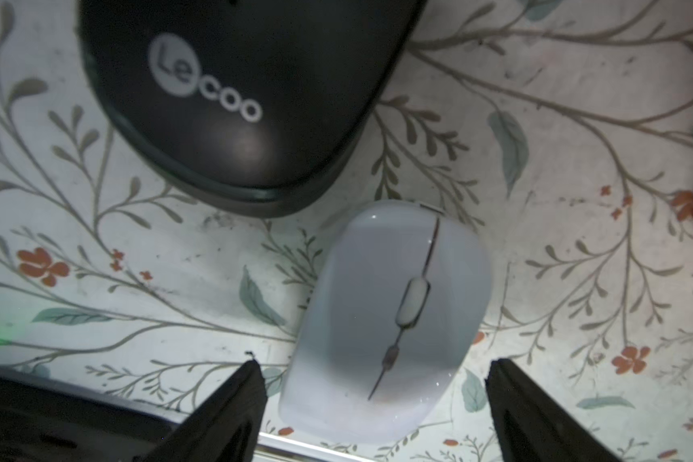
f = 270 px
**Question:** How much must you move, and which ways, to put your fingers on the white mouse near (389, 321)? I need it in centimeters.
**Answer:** right 0.5 cm / up 2.8 cm / back 0.4 cm

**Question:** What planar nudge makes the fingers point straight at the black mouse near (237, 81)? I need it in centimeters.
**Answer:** left 2.5 cm / up 8.7 cm

